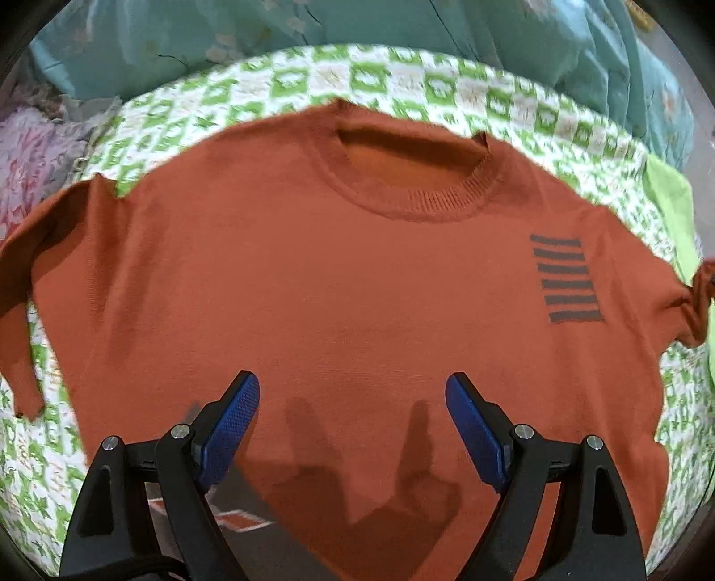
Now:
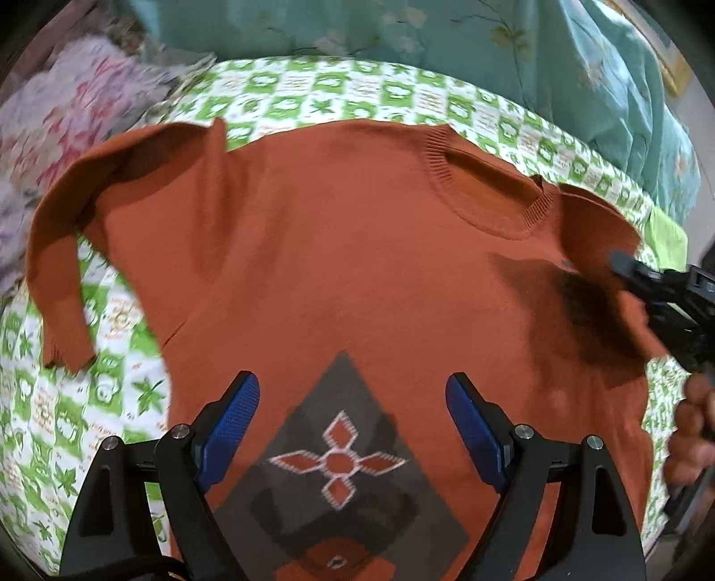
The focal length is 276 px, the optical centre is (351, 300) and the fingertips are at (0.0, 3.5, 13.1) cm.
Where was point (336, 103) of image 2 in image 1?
[220, 113]
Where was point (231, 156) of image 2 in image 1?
[121, 203]
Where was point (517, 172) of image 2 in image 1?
[448, 133]
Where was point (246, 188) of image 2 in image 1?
[131, 232]
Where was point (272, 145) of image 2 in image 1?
[152, 180]
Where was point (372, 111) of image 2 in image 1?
[258, 110]
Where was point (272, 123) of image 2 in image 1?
[160, 155]
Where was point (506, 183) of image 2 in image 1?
[430, 150]
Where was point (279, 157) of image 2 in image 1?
[158, 190]
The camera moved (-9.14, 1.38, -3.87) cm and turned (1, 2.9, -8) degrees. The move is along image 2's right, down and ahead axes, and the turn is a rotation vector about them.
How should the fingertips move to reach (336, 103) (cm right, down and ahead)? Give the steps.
Same point in image 1: (220, 113)
Lens distortion: too large to triangulate
Estimated depth ≈ 22.9 cm
Right of the camera ≈ -1.5 cm
Down from the camera ≈ -20.1 cm
From the fingertips = (right, down, depth) − fingertips = (-1.5, -20.1, 22.9) − (0.0, 3.5, 13.1) = (-1.5, -23.6, 9.8) cm
Between the fingers? no
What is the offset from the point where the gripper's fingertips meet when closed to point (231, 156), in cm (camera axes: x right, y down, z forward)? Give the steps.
Same point in image 1: (121, 203)
Lens distortion: too large to triangulate
Estimated depth ≈ 18.1 cm
Right of the camera ≈ -9.5 cm
Down from the camera ≈ -11.3 cm
From the fingertips = (right, down, depth) − fingertips = (-9.5, -11.3, 18.1) − (0.0, 3.5, 13.1) = (-9.5, -14.8, 5.0) cm
Between the fingers? no
